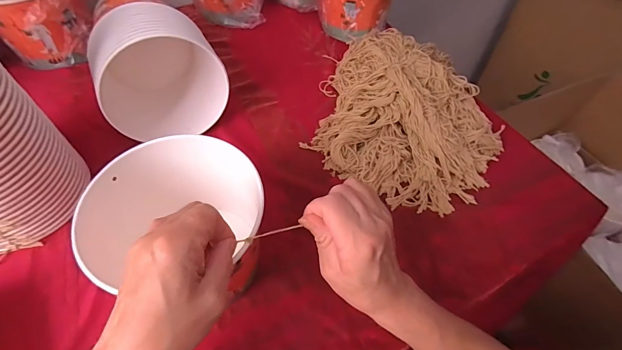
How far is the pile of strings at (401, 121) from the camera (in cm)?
50.5
